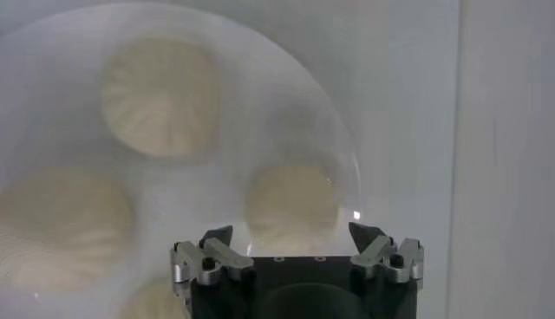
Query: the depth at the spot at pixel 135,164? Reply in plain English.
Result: 0.211 meters, roughly.
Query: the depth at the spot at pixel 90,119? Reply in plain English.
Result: 0.197 meters, roughly.
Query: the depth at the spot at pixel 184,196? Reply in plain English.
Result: 0.226 meters, roughly.
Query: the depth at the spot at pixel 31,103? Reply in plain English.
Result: 0.181 meters, roughly.
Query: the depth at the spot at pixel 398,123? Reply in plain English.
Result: 0.303 meters, roughly.
